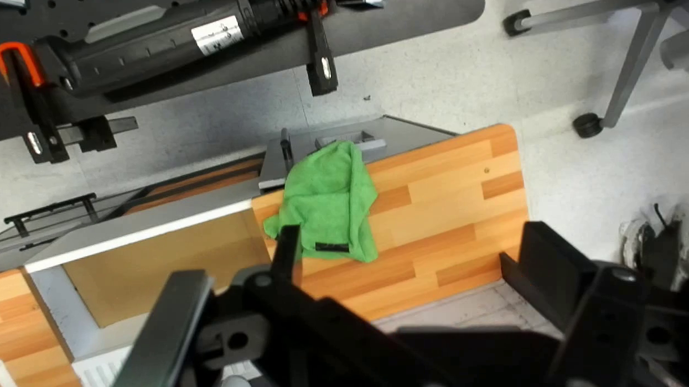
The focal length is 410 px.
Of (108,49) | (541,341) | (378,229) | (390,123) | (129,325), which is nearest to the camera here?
(541,341)

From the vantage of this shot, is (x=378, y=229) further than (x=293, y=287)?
Yes

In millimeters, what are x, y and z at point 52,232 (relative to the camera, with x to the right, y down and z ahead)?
(-596, 80, 830)

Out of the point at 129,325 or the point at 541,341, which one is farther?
the point at 129,325

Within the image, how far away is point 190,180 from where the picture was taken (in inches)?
38.58

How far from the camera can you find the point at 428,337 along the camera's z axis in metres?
0.10

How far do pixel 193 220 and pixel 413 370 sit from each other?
0.56 meters

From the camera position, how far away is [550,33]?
110.7cm

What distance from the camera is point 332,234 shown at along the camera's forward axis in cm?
55.7

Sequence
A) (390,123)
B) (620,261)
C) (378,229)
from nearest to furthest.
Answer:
(378,229) < (390,123) < (620,261)

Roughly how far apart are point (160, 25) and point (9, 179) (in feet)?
3.27

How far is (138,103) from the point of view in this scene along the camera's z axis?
0.40m

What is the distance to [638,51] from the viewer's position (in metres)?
1.01

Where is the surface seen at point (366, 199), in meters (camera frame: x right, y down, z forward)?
(0.030, 0.008, 0.547)

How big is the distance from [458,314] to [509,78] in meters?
0.79

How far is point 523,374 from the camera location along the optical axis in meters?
0.08

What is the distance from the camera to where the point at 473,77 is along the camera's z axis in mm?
1114

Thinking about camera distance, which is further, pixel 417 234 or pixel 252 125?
pixel 252 125

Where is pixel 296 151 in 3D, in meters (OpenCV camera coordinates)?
(-0.093, -0.081, 0.792)

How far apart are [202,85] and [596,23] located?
115.4 centimetres

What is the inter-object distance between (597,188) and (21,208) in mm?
1635

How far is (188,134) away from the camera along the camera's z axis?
1.06 metres

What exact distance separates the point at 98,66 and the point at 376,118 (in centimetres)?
83.3
